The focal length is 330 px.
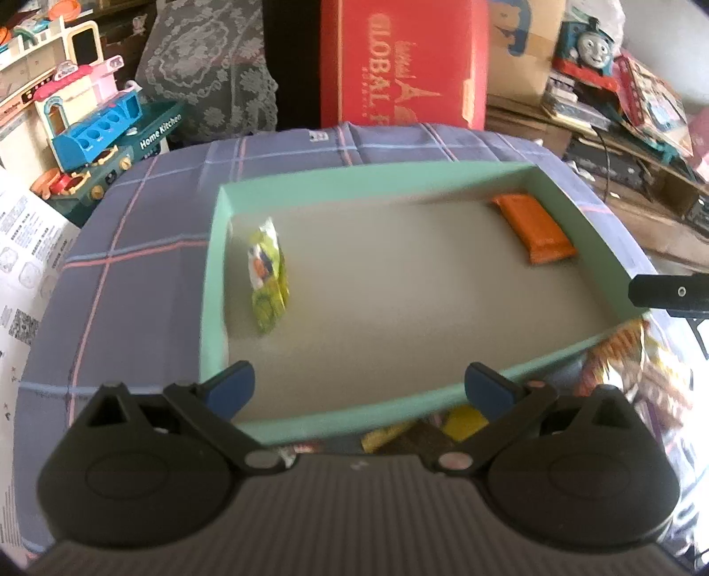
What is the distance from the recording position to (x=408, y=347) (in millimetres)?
258

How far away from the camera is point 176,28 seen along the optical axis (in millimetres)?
705

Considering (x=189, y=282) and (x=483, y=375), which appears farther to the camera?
(x=189, y=282)

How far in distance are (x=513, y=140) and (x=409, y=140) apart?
0.235 metres

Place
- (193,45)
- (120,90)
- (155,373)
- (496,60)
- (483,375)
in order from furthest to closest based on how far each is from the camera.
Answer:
(193,45) → (120,90) → (496,60) → (155,373) → (483,375)

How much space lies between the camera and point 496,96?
0.663 metres

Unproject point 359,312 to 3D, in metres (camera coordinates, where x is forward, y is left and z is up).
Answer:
(0.276, -0.002, -0.024)

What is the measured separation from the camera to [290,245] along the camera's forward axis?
31.9cm

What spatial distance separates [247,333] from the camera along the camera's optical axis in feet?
0.851

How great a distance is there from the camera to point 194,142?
931 millimetres

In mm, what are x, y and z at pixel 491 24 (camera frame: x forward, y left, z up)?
(513, -295, 574)

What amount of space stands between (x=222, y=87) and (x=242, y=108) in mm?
91

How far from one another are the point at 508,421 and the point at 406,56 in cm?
66.1

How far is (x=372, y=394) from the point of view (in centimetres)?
23.2

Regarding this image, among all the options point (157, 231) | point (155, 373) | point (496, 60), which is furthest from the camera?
point (496, 60)

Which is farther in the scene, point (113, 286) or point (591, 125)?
point (591, 125)

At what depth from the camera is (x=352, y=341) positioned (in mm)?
259

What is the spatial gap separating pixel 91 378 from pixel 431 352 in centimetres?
30.7

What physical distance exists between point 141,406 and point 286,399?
0.162 m

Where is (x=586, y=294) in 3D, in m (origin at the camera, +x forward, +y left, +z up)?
(0.296, -0.249, -0.011)

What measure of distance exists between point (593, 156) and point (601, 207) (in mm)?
549

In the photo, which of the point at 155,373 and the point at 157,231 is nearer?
the point at 155,373

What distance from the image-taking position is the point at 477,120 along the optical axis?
0.606 meters
